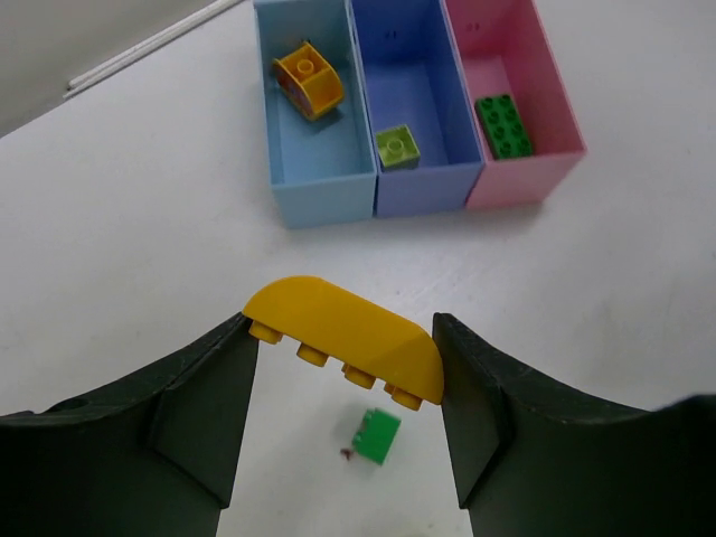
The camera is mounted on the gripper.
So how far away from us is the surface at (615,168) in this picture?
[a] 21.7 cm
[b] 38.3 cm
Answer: b
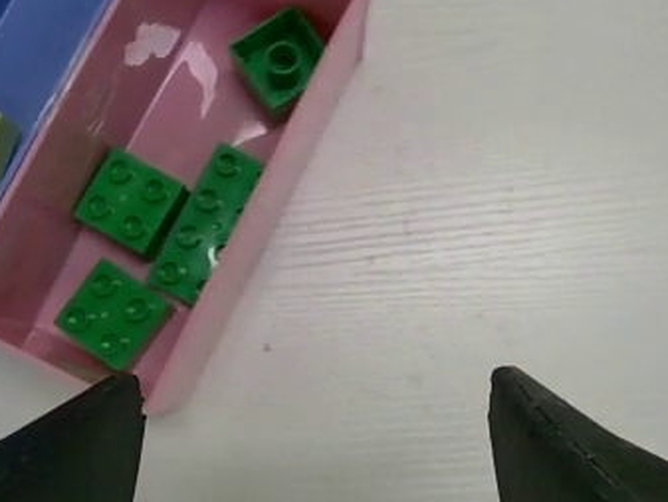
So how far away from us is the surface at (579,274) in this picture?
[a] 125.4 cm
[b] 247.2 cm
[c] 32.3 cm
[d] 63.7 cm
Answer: c
